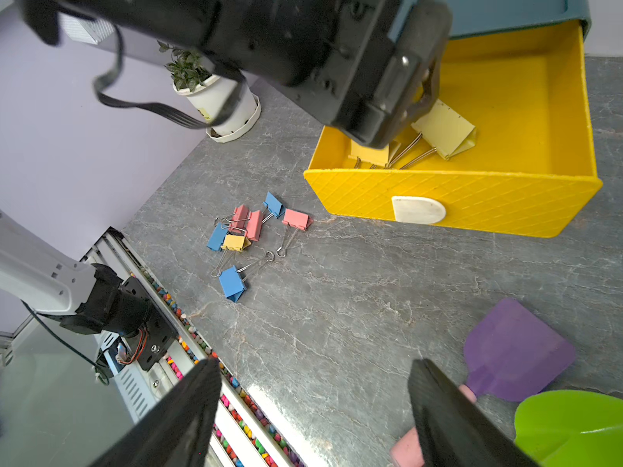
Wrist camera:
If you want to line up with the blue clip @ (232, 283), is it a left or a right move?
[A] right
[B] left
B
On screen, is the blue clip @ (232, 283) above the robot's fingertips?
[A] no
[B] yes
B
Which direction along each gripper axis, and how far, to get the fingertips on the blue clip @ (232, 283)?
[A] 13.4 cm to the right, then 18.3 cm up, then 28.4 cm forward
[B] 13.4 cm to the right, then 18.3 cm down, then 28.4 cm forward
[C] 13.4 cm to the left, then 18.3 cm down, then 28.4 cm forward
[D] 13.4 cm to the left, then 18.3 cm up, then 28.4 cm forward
C
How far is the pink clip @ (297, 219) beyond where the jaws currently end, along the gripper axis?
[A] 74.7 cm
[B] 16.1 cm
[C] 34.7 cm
C
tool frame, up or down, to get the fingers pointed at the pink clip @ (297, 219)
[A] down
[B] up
A
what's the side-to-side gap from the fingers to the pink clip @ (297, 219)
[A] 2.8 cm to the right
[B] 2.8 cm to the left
B
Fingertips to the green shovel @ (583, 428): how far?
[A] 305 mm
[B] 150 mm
A
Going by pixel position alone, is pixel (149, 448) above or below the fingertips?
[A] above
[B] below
B
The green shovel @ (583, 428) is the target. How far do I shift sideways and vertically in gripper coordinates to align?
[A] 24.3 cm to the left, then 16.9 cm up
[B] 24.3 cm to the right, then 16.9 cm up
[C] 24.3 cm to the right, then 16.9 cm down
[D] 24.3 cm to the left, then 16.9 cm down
C
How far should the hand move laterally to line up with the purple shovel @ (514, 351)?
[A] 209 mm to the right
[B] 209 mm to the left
A
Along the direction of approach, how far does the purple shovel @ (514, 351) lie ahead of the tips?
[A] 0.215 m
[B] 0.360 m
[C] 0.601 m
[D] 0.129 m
D
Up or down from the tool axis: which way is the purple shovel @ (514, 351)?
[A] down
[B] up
A
